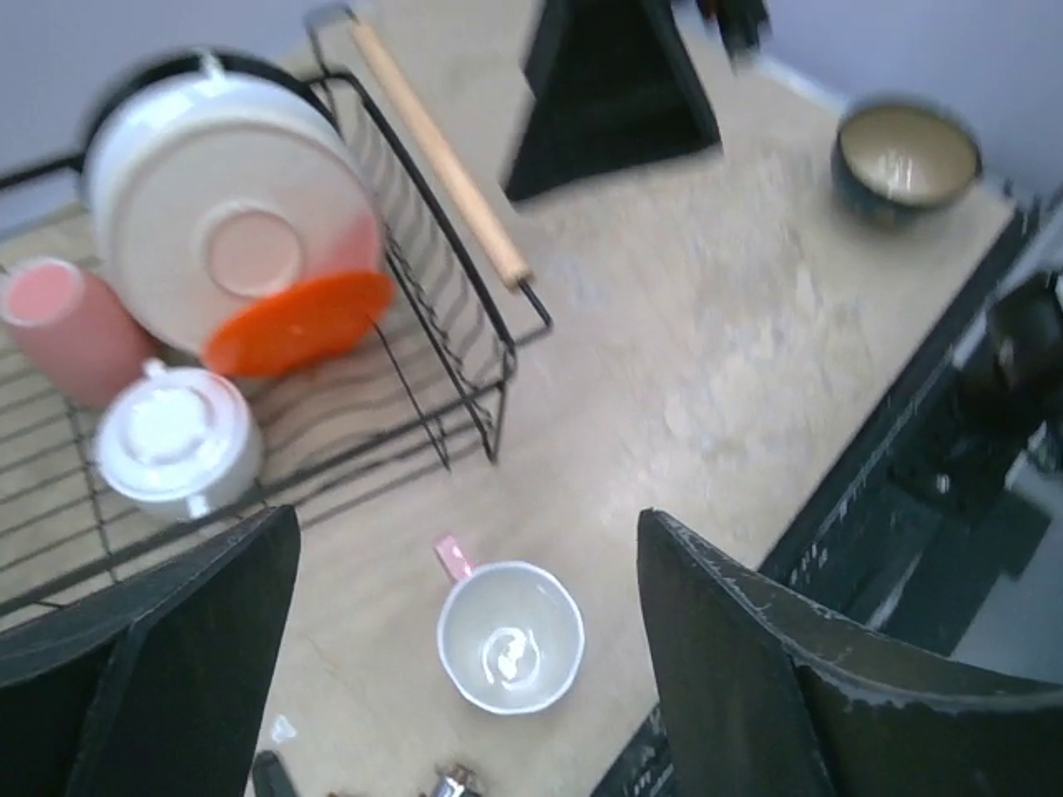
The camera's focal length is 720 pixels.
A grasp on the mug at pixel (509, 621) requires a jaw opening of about 100 millimeters.
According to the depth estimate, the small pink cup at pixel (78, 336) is 506 millimeters from the camera.
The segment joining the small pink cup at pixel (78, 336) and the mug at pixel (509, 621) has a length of 369 millimeters.
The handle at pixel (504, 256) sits 415 millimeters from the camera.
